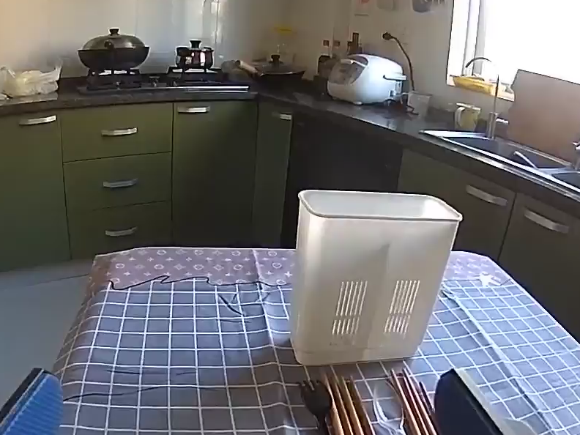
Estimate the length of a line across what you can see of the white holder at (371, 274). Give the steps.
Real size ~ 16.7 cm
Edge pixels: (367, 362), (381, 193)
Size in pixels = sqrt((381 - 367)**2 + (362 - 193)**2) = 170 px
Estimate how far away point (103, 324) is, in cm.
46.6
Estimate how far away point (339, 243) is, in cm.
36.6
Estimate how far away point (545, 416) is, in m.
0.351
